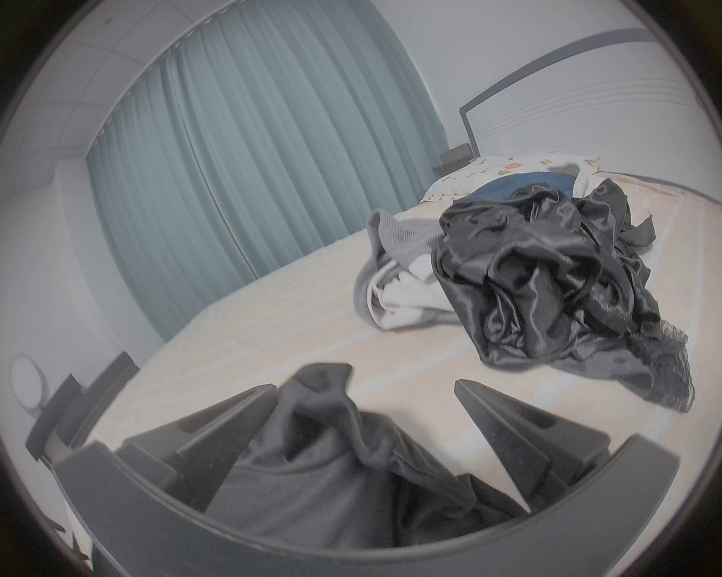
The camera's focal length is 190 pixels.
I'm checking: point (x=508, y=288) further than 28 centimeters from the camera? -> no
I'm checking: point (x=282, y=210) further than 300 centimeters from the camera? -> no
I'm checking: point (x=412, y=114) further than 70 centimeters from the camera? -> yes
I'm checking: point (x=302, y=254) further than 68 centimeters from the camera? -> yes
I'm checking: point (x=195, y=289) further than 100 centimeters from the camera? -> yes
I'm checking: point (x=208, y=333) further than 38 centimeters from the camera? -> yes
